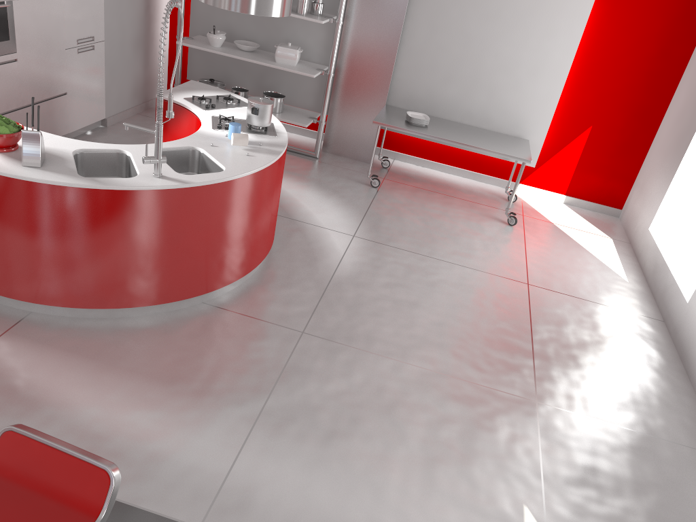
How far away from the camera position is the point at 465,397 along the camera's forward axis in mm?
3575

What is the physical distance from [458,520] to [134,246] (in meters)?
2.22

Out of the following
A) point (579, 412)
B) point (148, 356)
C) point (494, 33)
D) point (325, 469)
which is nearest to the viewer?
point (325, 469)

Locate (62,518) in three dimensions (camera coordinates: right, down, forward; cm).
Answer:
(-79, 71, 166)

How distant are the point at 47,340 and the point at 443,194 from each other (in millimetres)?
4188

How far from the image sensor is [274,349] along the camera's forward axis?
364cm

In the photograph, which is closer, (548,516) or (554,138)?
(548,516)

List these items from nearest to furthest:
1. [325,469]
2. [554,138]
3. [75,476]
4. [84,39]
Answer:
[75,476] < [325,469] < [84,39] < [554,138]

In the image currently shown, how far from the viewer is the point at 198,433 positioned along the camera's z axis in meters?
2.97

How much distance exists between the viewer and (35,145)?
3154mm

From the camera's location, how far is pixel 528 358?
13.3 ft

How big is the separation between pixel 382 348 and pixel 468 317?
0.85 m

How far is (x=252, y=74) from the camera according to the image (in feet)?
21.9

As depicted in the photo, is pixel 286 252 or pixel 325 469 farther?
pixel 286 252

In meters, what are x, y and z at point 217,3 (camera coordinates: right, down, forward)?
(-0.85, -1.67, 3.91)

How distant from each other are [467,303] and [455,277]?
36 cm

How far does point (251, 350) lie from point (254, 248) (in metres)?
0.79

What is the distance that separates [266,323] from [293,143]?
137 inches

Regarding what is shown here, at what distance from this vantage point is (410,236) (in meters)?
5.34

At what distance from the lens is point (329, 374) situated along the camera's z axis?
11.6ft

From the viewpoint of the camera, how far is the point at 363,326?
401cm

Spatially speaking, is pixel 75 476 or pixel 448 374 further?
pixel 448 374

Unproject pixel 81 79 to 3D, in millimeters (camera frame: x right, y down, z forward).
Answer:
(-2493, -1692, 5632)
